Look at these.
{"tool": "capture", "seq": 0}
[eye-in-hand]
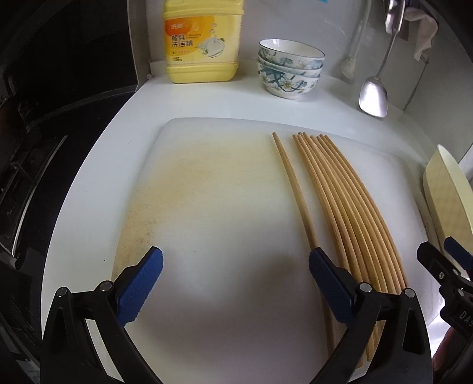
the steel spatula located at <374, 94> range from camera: 267 mm
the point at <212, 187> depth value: 150 mm
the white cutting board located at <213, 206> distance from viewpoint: 140 mm
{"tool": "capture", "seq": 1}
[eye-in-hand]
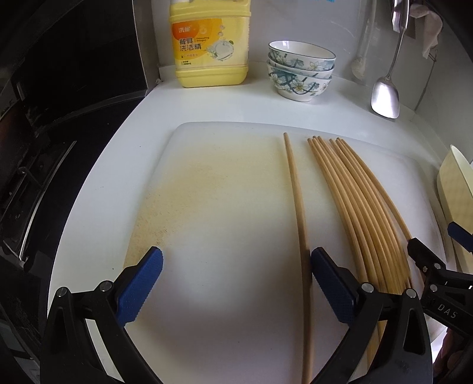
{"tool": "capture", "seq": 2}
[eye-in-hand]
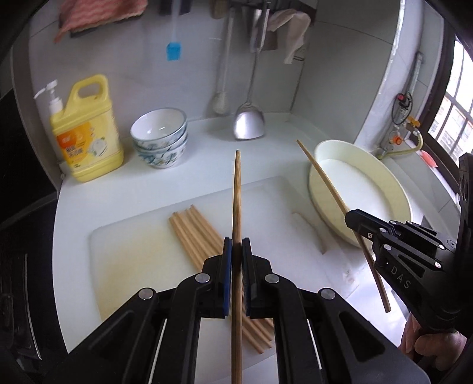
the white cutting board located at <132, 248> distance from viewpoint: 233 mm
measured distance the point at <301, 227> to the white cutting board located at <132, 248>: 279 mm
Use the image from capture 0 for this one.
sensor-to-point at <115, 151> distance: 185 mm
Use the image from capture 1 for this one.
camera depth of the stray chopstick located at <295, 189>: 146 mm
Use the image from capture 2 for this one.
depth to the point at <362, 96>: 332 mm
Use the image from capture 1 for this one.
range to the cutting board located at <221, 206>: 137 mm
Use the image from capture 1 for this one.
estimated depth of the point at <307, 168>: 161 mm
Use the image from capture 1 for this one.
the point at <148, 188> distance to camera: 148 mm
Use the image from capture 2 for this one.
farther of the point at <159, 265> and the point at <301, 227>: the point at <301, 227>
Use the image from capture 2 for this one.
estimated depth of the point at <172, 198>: 319 mm
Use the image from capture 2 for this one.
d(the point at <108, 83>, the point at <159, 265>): 380 mm
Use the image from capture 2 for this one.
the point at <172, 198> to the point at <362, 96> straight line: 522 mm
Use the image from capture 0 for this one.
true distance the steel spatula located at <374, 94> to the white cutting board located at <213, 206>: 424 mm
